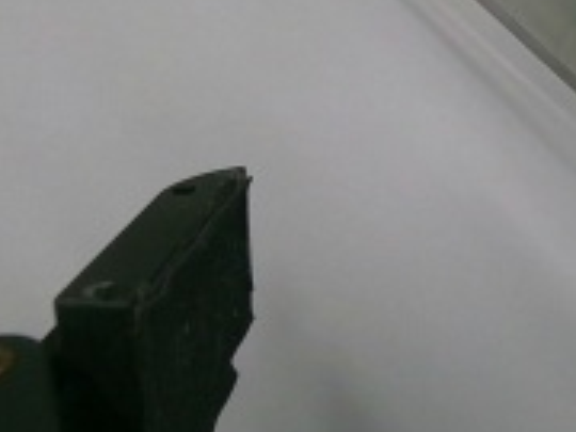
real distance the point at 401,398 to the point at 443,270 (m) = 0.035
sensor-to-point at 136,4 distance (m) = 0.203
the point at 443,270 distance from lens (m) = 0.169
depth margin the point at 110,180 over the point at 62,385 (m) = 0.098
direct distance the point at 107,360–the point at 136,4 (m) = 0.154
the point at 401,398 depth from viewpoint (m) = 0.150
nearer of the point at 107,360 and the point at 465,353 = point at 107,360
